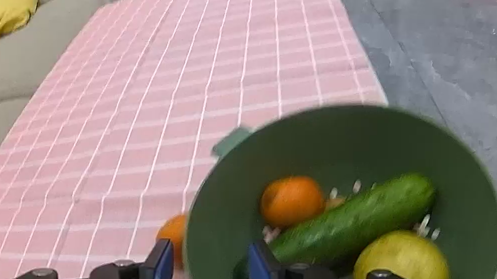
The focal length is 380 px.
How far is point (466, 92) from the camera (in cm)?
88.3
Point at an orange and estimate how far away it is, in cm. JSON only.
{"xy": [292, 200], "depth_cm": 26.3}
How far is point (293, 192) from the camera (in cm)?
26.6
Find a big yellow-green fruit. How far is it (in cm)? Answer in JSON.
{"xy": [412, 256], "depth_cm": 19.0}
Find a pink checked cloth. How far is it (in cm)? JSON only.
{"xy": [107, 153], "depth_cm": 45.6}
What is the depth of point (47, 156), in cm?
50.1
